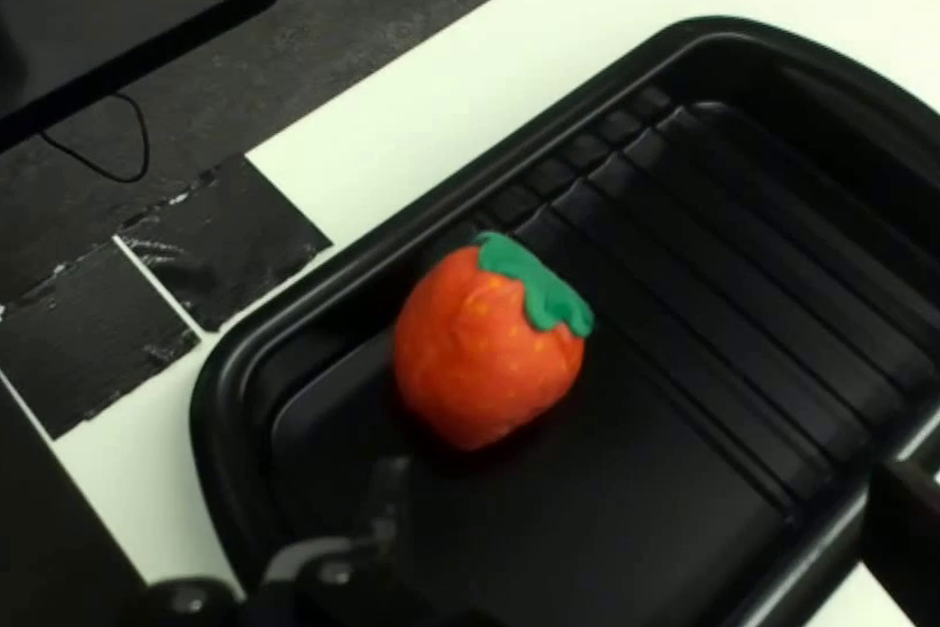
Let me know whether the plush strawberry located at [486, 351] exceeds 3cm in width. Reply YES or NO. YES
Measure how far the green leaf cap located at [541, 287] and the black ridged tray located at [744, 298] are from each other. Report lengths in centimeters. 8.9cm
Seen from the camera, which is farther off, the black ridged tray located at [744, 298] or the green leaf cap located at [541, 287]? the black ridged tray
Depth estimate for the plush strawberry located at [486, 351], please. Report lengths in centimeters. 20.9cm
